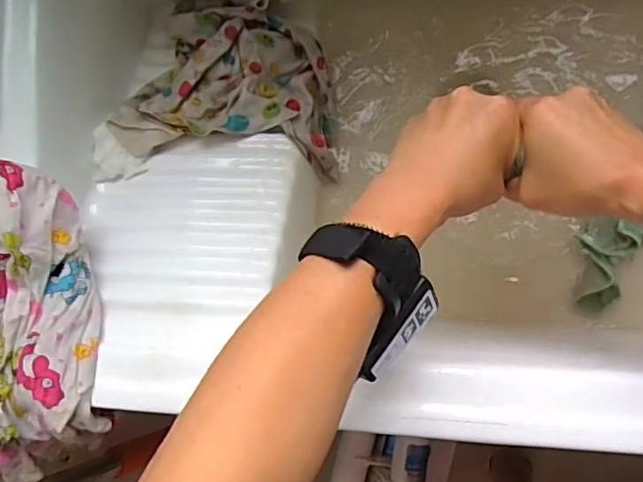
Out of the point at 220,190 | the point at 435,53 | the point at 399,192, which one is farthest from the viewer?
the point at 435,53

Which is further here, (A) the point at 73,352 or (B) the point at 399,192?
(A) the point at 73,352

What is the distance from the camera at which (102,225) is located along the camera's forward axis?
52.3 centimetres

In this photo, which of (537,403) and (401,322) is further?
(537,403)

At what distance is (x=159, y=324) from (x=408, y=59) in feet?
1.187

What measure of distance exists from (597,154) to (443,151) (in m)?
0.091

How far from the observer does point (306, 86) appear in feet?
1.901

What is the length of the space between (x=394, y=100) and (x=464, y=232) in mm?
152

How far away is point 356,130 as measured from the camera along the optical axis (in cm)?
57.1

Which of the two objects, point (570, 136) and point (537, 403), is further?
point (537, 403)

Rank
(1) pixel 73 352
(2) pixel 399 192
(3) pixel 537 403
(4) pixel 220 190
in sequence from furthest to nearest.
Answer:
(4) pixel 220 190 → (1) pixel 73 352 → (3) pixel 537 403 → (2) pixel 399 192

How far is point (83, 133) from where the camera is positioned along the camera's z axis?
21.35 inches

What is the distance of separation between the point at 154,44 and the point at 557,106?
0.454 metres

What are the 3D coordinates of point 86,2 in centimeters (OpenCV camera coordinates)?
(-21.5, -21.9, 54.5)

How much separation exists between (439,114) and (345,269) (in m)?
0.141

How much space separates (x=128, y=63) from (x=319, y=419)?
0.474 metres

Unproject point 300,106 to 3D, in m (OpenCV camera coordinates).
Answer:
(-0.019, -0.131, 0.561)

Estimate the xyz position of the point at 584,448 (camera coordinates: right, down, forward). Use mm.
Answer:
(176, 139, 361)

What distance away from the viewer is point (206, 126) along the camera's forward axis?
0.543 m

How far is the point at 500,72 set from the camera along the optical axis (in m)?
0.558

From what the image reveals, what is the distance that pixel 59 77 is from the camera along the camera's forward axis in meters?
0.522

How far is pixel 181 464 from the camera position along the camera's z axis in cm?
21.1

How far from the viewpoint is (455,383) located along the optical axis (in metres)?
0.395
